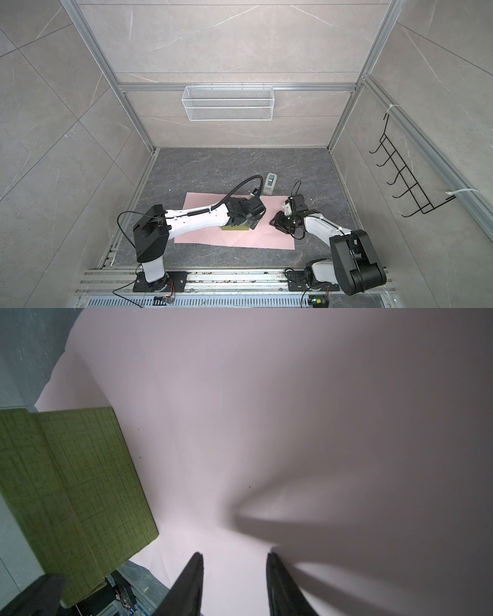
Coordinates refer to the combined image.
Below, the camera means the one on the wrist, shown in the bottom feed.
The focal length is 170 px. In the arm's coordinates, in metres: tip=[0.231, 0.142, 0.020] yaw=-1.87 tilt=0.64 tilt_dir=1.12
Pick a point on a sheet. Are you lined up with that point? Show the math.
Sheet: at (266, 414)
Spot straight below the gripper: (249, 541)
Gap right in the image ≈ 0.008 m
Gap up in the image ≈ 0.072 m
Image right, in the arm's axes = (cos(yaw), sin(yaw)) = (cos(-1.87), sin(-1.87)) = (-0.295, -0.956)
Image up, in the arm's axes = (-sin(yaw), cos(yaw)) = (0.956, -0.295)
Move = gap right × image right + gap up × image up = 0.008 × (-0.295, -0.956) + 0.072 × (0.956, -0.295) = (0.066, -0.029) m
New position = tip + move = (0.231, 0.142) + (0.066, -0.029) = (0.297, 0.113) m
Distance to move = √(0.066² + (-0.029)²) = 0.072 m
Lined up (within 0.02 m)? 0.072 ≥ 0.02, so no
